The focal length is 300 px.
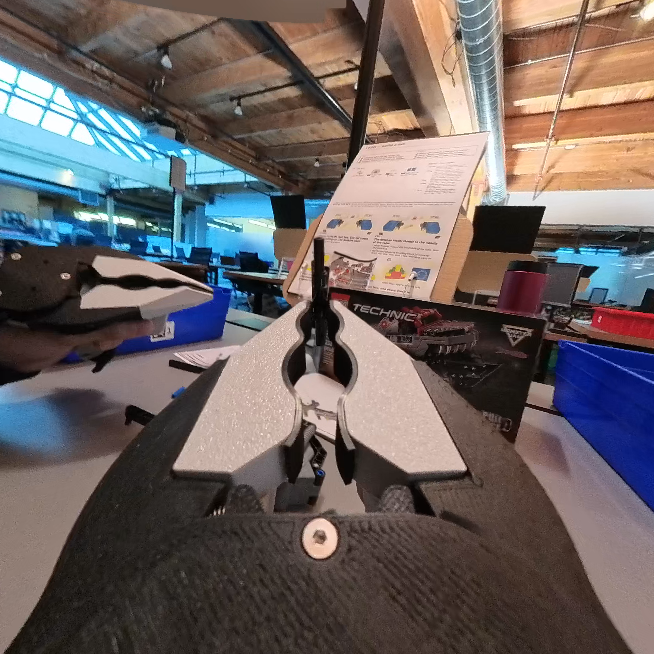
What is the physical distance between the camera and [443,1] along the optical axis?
7.310 feet

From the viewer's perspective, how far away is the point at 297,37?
3.476 meters

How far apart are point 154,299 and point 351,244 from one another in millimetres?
431

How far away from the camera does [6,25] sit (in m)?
3.479

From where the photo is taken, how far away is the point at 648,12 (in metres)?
2.574

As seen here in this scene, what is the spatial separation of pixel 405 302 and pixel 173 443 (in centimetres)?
35.1

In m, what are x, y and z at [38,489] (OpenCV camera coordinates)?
(-0.187, 0.105, 0.189)

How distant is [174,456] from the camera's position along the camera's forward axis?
65 mm

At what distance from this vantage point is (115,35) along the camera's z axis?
3.740m

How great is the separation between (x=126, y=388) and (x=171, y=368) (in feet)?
0.262

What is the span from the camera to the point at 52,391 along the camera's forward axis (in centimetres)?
31.3

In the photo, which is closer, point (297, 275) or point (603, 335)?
point (297, 275)

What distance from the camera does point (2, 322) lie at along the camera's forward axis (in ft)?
0.736

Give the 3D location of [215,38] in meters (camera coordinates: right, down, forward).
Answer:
(-1.359, -3.507, 3.647)

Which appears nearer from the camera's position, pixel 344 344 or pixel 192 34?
pixel 344 344

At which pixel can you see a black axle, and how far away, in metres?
(318, 266), 0.137 metres

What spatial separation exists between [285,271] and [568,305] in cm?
215.6

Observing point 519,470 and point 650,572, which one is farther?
point 650,572
